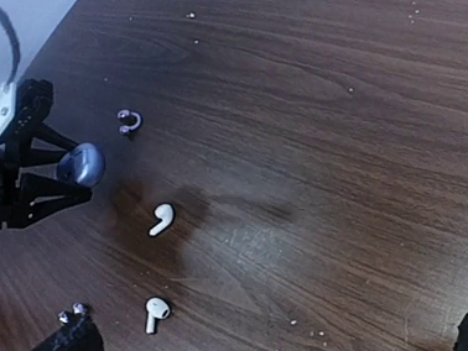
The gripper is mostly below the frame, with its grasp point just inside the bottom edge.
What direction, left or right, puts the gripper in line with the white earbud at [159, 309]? The answer is left.
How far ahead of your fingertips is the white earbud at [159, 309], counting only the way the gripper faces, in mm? I'd say 157 mm.
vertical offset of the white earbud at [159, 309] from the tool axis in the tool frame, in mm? Shift 173 mm down.
